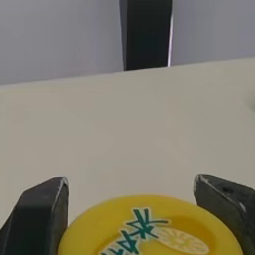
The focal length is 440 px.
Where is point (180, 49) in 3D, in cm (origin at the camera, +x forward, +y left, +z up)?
(69.8, -8.3, 12.1)

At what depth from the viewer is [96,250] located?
7.3 centimetres

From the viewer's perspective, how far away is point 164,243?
2.92 inches

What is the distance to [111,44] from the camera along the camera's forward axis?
0.673m

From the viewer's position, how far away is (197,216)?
81 millimetres

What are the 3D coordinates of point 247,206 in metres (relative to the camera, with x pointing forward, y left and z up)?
(0.080, -0.022, -0.014)

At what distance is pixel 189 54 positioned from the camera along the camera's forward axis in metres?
0.705

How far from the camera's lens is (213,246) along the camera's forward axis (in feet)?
0.242

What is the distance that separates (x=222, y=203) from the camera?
0.085 metres

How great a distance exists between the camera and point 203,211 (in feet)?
0.270

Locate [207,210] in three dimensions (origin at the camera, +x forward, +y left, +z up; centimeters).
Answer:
(9.1, -1.6, -1.7)

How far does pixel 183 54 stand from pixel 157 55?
0.155 ft

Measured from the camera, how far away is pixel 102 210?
82mm
